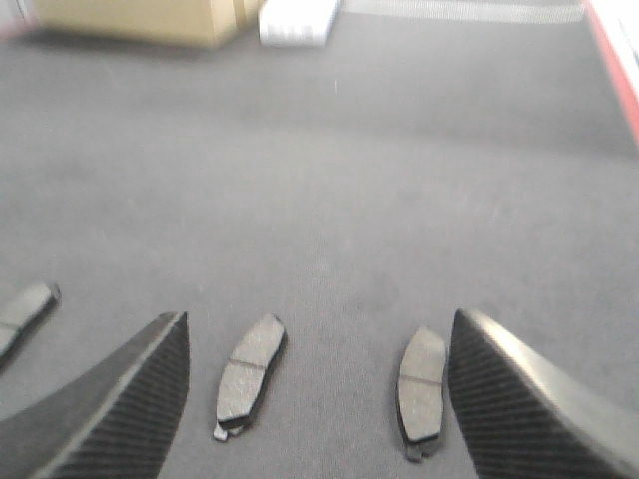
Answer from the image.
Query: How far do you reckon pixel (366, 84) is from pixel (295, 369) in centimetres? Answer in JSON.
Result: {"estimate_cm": 59.4}
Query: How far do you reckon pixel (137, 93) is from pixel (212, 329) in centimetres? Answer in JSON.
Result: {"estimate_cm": 56.1}
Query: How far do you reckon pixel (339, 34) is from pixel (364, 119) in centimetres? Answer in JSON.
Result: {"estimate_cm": 38.9}
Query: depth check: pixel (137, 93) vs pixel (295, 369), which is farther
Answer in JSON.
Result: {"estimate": "pixel (137, 93)"}
